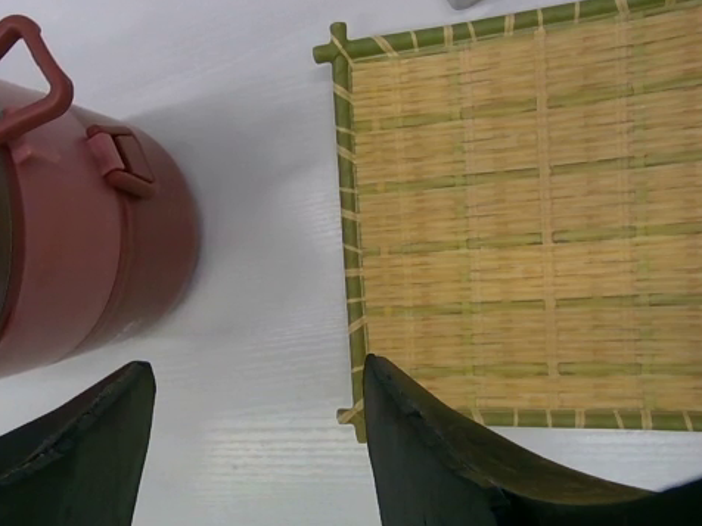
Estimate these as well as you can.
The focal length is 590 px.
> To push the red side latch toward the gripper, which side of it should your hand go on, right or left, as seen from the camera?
Left
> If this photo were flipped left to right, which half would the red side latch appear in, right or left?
Right
